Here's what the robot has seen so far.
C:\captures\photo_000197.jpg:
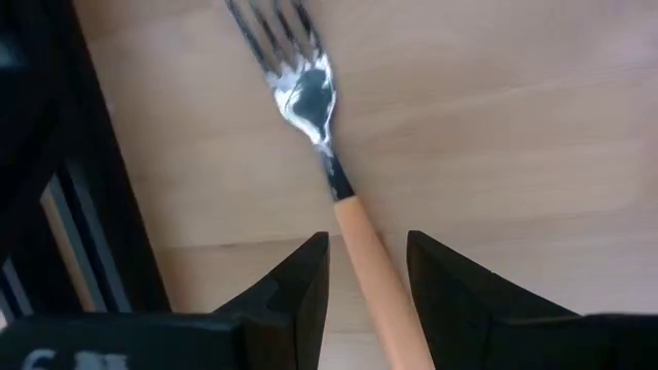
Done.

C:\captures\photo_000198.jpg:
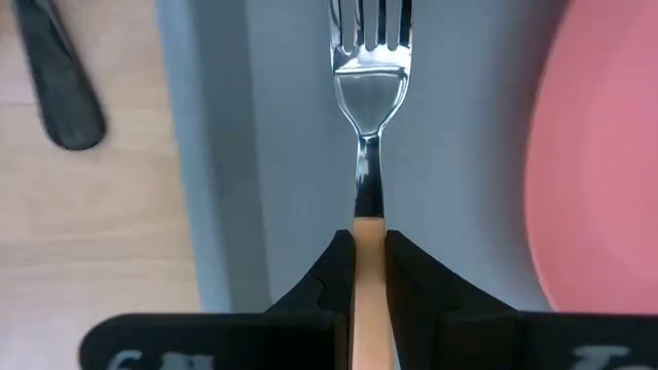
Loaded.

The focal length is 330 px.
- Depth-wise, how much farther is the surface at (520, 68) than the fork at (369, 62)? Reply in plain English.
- The gap is 0.022 meters.
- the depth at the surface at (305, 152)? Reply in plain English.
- 0.123 meters.
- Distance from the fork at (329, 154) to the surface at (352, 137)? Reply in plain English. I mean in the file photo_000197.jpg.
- About 0.011 meters.
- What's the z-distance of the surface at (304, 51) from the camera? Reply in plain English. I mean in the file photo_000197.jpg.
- Close to 0.118 meters.
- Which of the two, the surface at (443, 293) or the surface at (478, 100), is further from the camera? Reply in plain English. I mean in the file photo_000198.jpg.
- The surface at (478, 100) is farther.
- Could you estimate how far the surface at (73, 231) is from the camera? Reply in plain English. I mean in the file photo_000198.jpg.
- 0.112 meters, roughly.
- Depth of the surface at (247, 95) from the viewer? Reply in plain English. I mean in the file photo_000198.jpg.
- Approximately 0.111 meters.
